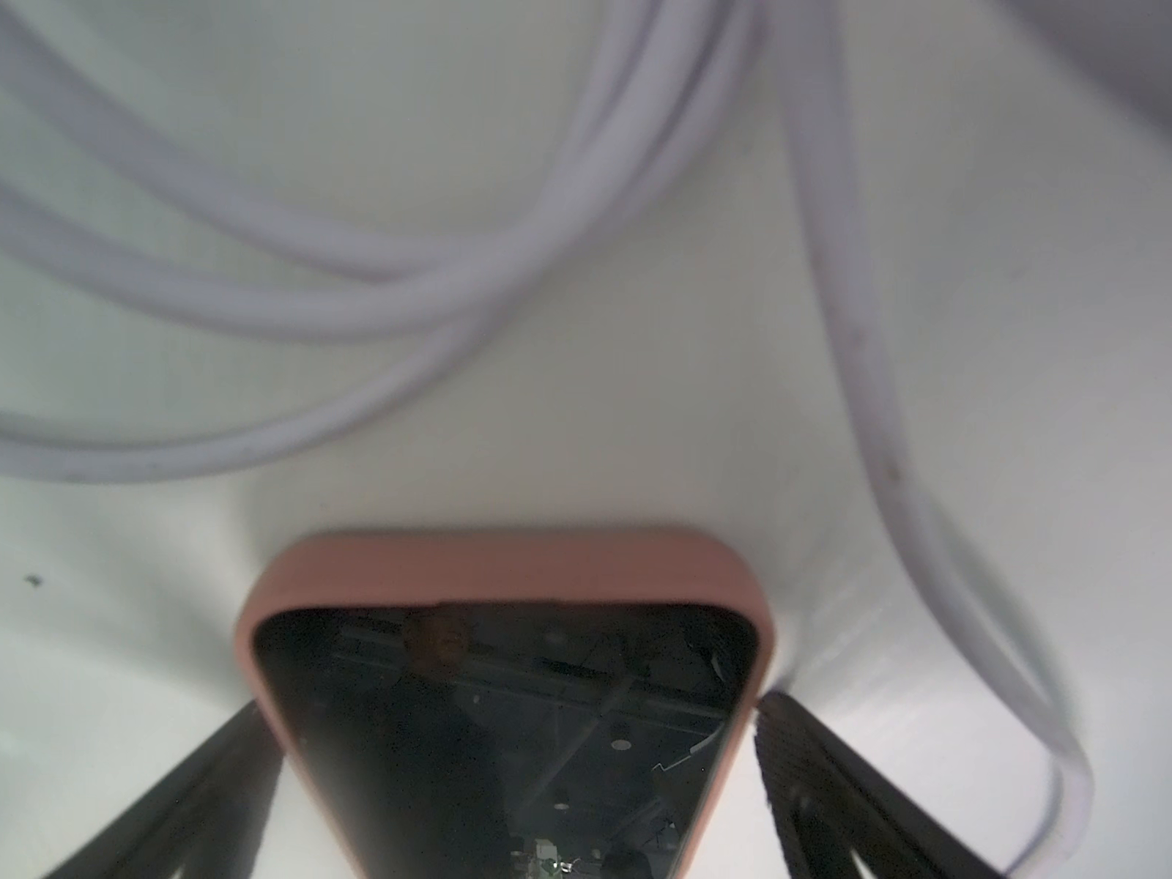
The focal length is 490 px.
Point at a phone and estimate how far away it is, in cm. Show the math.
Location: (507, 688)
Opposite edges: (257, 703), (754, 703)
Size in pixels = 754 − 257 = 497 px
True size ≈ 7.8 cm
Distance = focal length × true size ÷ size in pixels = 490 × 7.8 ÷ 497 = 7.7 cm
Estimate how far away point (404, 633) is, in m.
0.071
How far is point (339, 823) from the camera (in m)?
0.092
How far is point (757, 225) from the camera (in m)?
0.050
